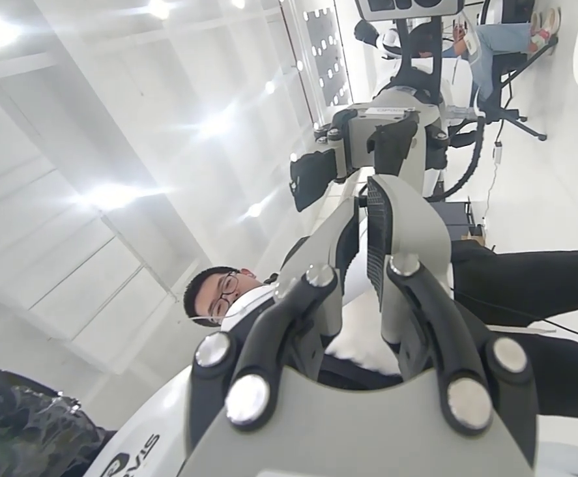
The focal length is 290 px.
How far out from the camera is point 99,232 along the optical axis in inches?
123.33

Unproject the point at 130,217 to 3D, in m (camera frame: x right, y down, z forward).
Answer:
(-1.489, -0.250, 3.351)

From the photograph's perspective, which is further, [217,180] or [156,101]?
[217,180]

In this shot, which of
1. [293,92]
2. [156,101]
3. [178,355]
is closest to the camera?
[156,101]

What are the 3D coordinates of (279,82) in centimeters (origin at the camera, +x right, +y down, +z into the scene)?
(-14.7, -266.9, 478.7)

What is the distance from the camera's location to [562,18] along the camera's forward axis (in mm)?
1299

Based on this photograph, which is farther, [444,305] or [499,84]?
[499,84]

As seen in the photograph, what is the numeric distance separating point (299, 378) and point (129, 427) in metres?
0.455

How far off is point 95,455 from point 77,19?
3.478m

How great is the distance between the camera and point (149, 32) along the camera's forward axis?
125.79 inches

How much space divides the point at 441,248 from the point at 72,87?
3.575 m

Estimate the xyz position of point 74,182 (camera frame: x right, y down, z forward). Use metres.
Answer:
(-1.761, -0.526, 2.987)

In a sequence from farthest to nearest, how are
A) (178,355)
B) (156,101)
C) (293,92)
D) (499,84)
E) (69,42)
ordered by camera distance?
(293,92)
(178,355)
(156,101)
(69,42)
(499,84)

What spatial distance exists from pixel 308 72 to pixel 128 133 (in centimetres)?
346.9

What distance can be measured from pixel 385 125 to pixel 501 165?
342.3 cm

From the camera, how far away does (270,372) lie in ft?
0.228

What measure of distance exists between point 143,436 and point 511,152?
3200mm

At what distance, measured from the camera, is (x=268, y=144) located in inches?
183.10

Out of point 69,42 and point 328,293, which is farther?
point 69,42

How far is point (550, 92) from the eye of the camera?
5.032 ft

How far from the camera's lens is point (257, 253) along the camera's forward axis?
453.9cm

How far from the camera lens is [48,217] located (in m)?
2.871

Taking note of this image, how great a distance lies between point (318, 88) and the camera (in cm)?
537.8
